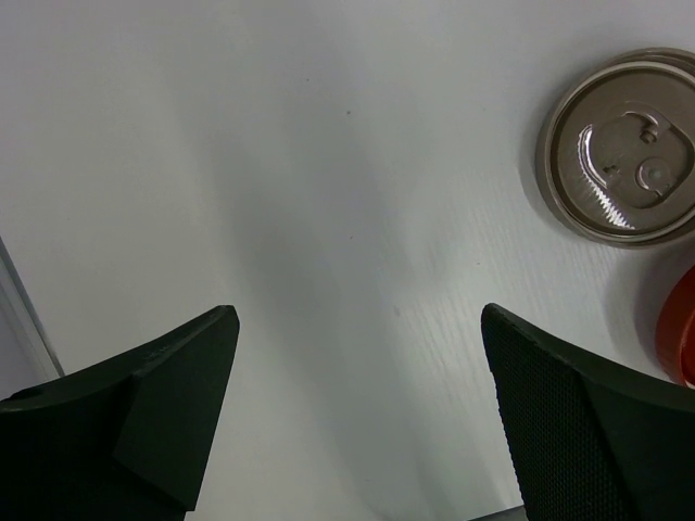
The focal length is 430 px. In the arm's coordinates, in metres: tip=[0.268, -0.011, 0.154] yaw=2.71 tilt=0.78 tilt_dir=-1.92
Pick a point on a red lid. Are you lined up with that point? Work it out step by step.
Red lid: at (674, 331)
Spot straight below the gripper: (376, 271)
Error right in the picture: about 0.174 m
Error up in the picture: about -0.031 m
Picture right, in the arm's axes = (cos(yaw), sin(yaw)) = (cos(2.71), sin(2.71)) = (-0.908, 0.418)
Picture up, in the arm's axes = (-sin(yaw), cos(yaw)) = (-0.418, -0.908)
Move = error right * picture right + error up * picture up = 0.174 * (-0.908, 0.418) + (-0.031) * (-0.418, -0.908) = (-0.145, 0.101) m
Goal = tip + move = (0.268, -0.011) + (-0.145, 0.101) = (0.123, 0.090) m
Length of the move = sqrt((-0.145)^2 + 0.101^2) = 0.177 m
Lined up (within 0.02 m)? 0.177 >= 0.02, so no
